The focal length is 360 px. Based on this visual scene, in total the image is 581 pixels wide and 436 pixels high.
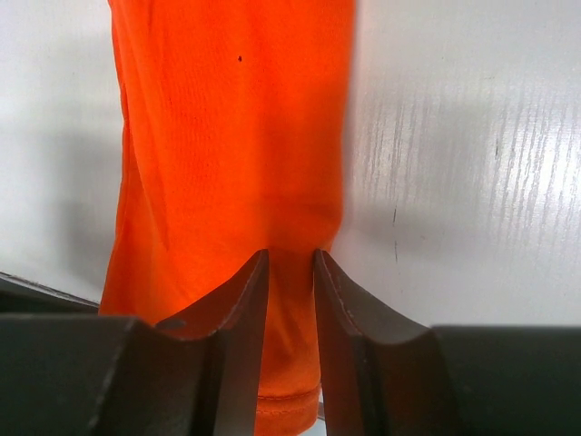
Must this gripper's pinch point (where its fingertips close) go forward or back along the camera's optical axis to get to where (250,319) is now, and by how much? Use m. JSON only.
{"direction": "back", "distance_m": 0.058}

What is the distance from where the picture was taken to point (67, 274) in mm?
257

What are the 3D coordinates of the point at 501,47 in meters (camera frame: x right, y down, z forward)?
(0.080, -0.067, 0.137)

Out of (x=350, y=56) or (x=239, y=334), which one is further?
(x=350, y=56)

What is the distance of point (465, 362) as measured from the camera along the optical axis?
0.032 meters

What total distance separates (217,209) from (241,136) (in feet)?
0.119

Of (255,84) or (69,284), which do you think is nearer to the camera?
(255,84)

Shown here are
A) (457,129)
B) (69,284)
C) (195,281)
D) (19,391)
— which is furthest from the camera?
(69,284)

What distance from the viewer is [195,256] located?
0.581 feet

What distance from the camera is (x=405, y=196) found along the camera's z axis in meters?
0.157

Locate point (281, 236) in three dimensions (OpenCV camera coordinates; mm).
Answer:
(-6, 8, 163)

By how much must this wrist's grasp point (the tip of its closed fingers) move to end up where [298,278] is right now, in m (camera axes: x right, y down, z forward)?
(0.003, 0.009, 0.013)

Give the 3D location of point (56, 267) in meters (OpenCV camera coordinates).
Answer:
(-0.177, 0.036, 0.260)

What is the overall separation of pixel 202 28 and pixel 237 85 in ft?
0.100

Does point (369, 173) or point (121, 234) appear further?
point (121, 234)

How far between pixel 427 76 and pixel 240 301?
0.120m

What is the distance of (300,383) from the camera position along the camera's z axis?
0.167 meters

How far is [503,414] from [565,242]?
5.52 inches

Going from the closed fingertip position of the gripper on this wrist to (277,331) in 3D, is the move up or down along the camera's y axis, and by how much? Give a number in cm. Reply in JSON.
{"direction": "down", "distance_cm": 3.3}

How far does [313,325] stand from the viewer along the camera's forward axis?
16.4 cm

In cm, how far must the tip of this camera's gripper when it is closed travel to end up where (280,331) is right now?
3.6

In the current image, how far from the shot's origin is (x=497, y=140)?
0.466 feet

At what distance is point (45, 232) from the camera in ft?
0.852

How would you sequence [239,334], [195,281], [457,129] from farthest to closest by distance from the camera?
[195,281] > [457,129] > [239,334]

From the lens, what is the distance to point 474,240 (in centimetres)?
14.9

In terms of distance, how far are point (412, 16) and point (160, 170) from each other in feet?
0.440
